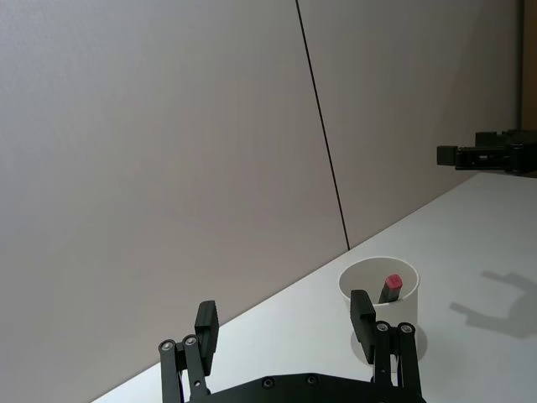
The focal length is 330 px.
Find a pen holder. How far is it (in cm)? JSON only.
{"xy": [369, 270], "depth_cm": 38.7}
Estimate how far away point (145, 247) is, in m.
0.45
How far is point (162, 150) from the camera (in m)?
0.44
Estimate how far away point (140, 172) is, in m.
0.43
